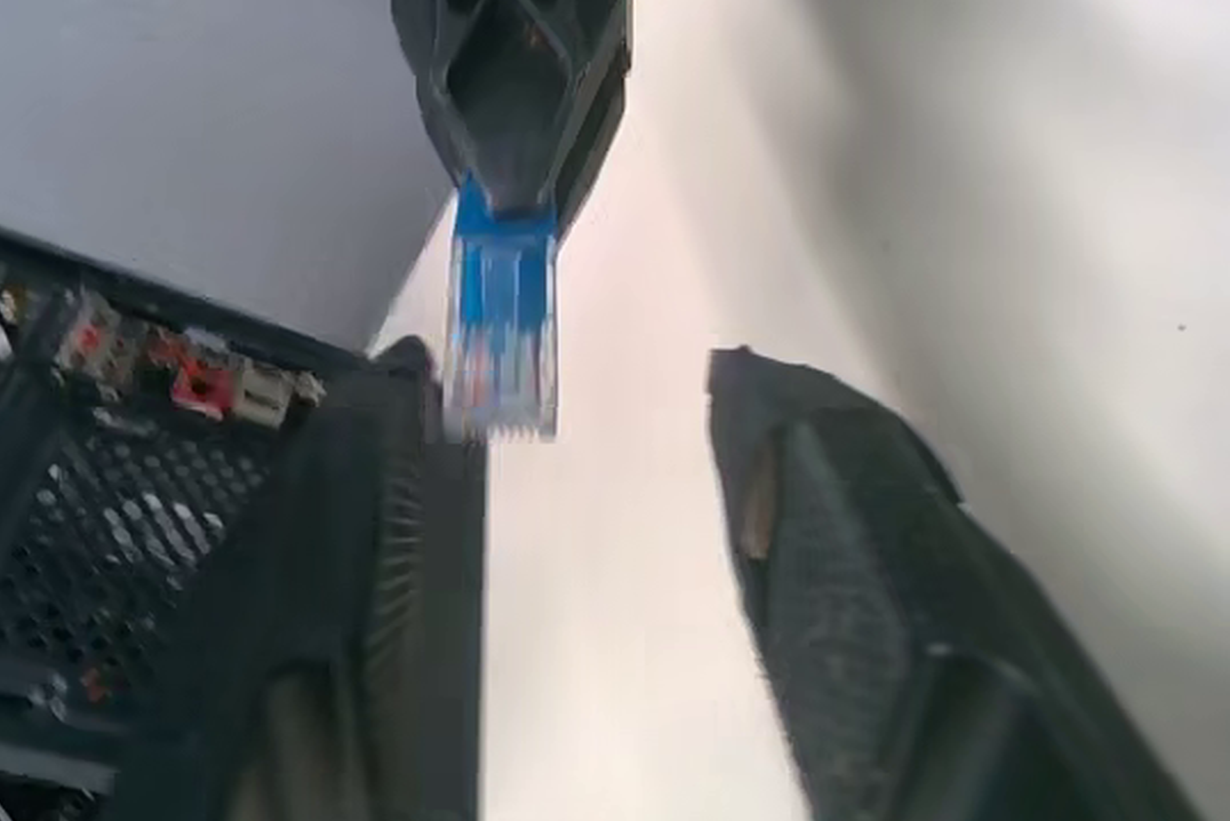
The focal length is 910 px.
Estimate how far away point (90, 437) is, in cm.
31.8
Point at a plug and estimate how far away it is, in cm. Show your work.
Position in the image: (504, 339)
Edges: (449, 308), (554, 308)
Apparent size = 554 - 449 = 105 px
Physical size: about 1.1 cm
Depth = focal length * physical size / apparent size = 910 * 1.1 / 105 = 9.5 cm
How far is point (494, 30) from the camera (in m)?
0.10
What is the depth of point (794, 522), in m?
0.08
